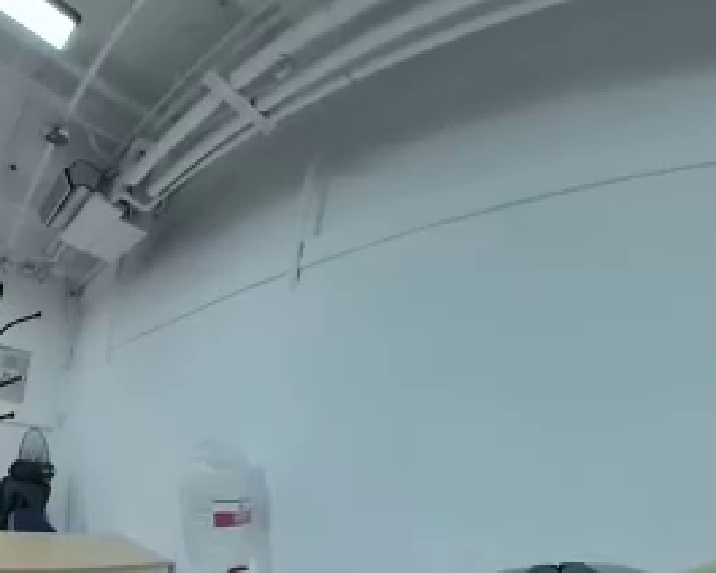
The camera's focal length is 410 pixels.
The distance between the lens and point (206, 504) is 150.8 centimeters.
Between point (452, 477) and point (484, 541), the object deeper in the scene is point (452, 477).
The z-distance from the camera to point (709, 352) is 72.5 centimeters.
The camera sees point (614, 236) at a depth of 103.0 centimeters.
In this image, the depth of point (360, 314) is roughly 160.3 centimeters.
